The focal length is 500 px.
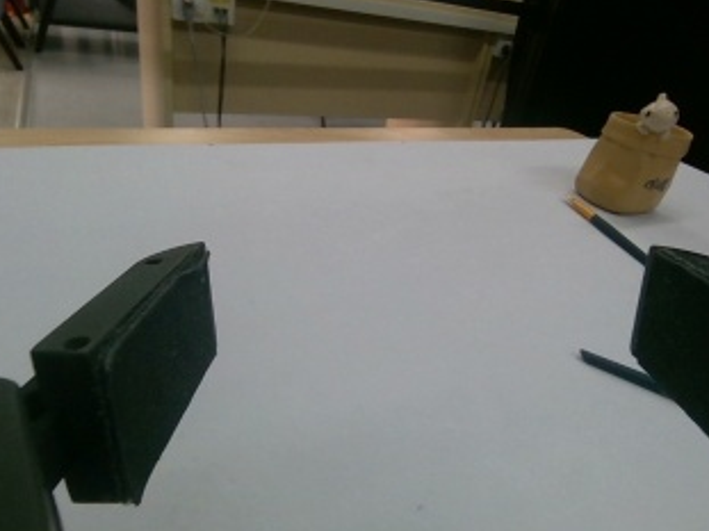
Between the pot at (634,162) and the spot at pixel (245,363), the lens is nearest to the spot at pixel (245,363).
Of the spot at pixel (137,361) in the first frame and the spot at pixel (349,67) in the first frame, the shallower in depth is the spot at pixel (137,361) in the first frame.
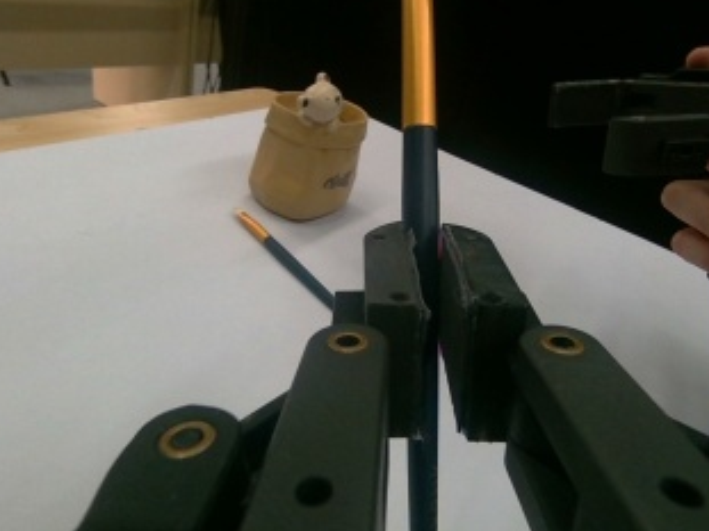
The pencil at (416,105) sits 4.3 in from the camera.
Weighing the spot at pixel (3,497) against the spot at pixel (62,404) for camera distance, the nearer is the spot at pixel (3,497).
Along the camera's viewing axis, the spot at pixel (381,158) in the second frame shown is 20.4 in out.
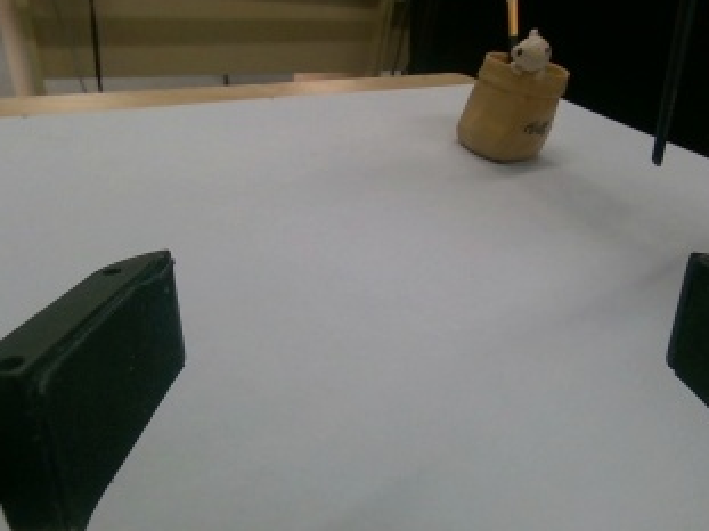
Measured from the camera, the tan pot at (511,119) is 15.8 in away.
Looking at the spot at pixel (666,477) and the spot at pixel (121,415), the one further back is the spot at pixel (666,477).
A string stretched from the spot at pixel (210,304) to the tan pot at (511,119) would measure 11.6 in.
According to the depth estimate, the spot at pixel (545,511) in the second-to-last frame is 2.6 in from the camera.
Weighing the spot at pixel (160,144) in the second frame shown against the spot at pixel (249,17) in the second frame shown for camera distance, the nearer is the spot at pixel (160,144) in the second frame shown.
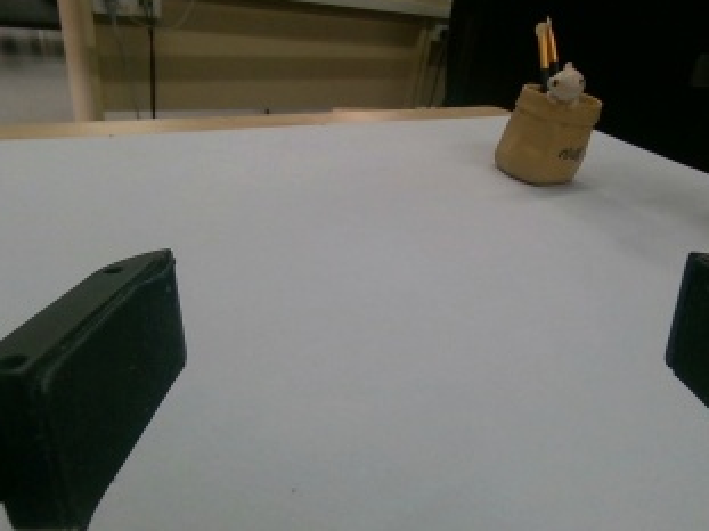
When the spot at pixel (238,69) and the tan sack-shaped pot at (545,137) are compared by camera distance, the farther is the spot at pixel (238,69).
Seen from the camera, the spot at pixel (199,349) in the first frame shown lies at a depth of 3.7 in.
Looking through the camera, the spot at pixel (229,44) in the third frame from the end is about 57.4 in away.
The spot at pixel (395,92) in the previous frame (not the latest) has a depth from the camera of 21.6 in.
